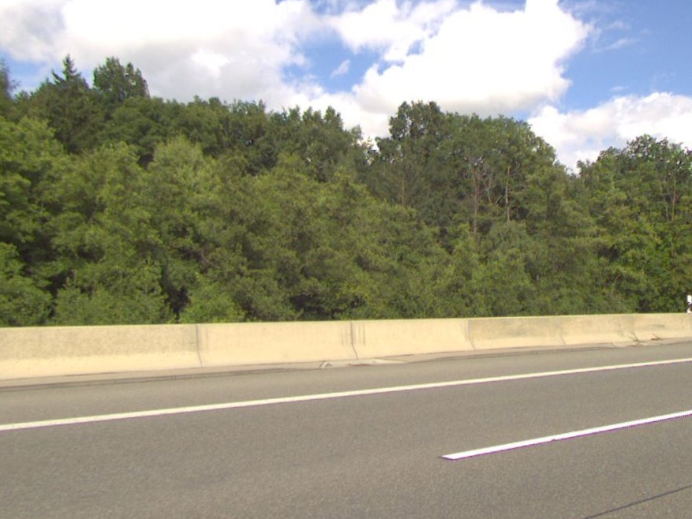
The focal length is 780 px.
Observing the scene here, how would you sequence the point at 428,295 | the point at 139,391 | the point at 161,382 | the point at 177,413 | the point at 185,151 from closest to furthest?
the point at 177,413
the point at 139,391
the point at 161,382
the point at 428,295
the point at 185,151

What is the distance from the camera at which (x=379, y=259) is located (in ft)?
183

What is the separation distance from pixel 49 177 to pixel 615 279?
154 ft

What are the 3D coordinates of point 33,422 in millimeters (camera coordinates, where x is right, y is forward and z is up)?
(-3337, 8419, -1683)

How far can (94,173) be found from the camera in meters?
43.7

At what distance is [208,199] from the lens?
49871 mm

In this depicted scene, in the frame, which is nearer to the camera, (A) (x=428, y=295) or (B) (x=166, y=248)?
(B) (x=166, y=248)

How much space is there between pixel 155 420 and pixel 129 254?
30.4 m

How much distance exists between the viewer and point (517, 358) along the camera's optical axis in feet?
54.6

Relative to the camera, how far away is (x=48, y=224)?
45852mm

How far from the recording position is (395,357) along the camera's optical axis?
52.6 ft

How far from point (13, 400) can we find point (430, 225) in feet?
168

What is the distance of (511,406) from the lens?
31.9 feet

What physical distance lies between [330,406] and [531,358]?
26.4 ft

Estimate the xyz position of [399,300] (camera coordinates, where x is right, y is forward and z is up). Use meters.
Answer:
(3.27, 47.19, -2.37)

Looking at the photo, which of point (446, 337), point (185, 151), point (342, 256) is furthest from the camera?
point (185, 151)

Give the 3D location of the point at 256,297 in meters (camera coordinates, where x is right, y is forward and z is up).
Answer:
(-4.54, 40.02, -1.88)

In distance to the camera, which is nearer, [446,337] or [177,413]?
[177,413]

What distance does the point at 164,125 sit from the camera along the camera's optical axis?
66.9m

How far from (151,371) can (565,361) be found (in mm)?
8333

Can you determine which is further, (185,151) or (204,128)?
(204,128)

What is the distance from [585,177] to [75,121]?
151 feet

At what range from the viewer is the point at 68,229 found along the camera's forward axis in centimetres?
4127
